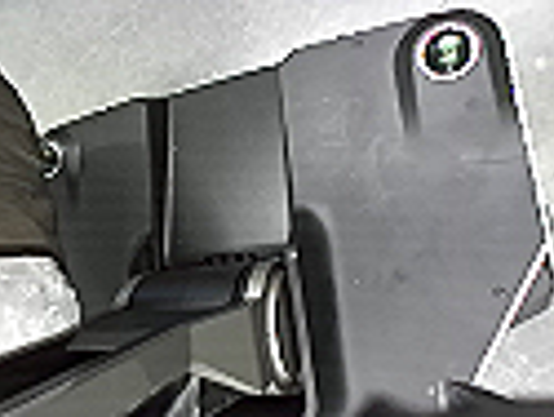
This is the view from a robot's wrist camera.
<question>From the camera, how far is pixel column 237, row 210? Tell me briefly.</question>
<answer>Around 49.4 centimetres.</answer>
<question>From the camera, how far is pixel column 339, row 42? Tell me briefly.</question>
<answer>Around 44.0 centimetres.</answer>
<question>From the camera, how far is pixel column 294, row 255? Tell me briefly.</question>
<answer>Around 38.6 centimetres.</answer>
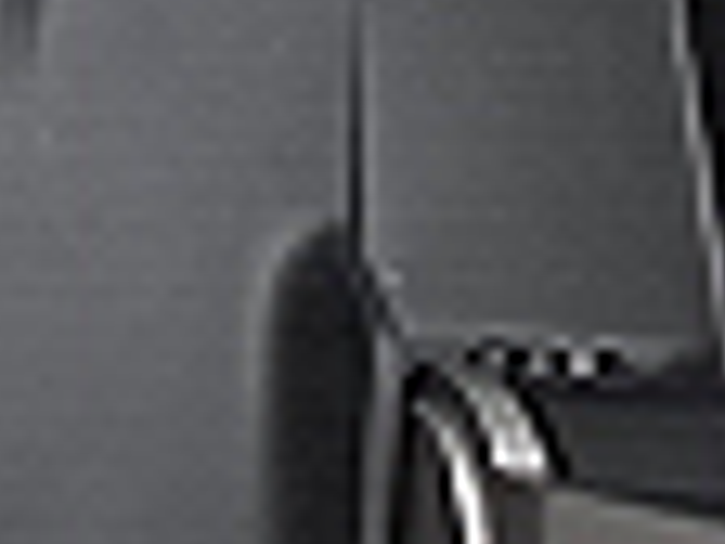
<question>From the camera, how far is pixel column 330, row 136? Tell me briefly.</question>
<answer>Around 44.9 centimetres.</answer>
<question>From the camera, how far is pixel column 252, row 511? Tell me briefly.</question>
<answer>Around 41.6 centimetres.</answer>
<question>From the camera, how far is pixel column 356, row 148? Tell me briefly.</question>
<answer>Around 46.1 centimetres.</answer>
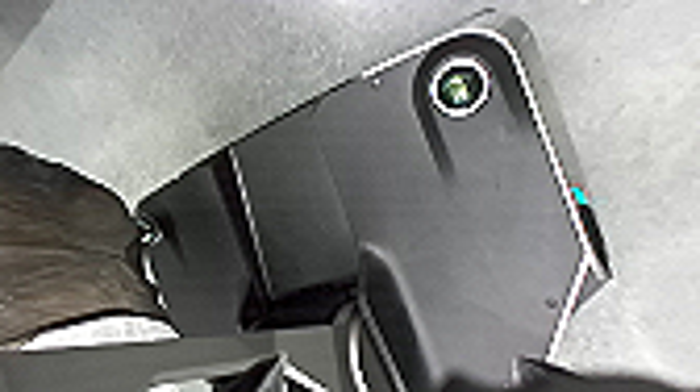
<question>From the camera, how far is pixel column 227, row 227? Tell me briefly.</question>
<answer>Around 55.3 centimetres.</answer>
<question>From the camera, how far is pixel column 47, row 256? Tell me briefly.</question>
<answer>Around 36.6 centimetres.</answer>
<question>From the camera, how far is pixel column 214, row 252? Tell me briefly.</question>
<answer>Around 57.4 centimetres.</answer>
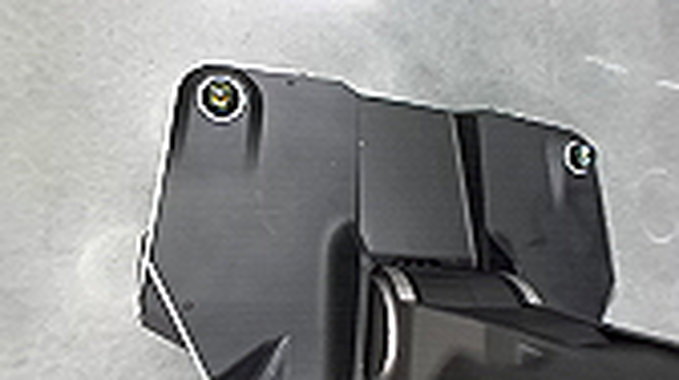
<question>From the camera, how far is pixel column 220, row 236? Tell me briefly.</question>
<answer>Around 40.2 centimetres.</answer>
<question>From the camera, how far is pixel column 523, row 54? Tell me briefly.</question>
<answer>Around 97.2 centimetres.</answer>
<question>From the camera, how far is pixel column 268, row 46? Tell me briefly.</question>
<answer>Around 76.7 centimetres.</answer>
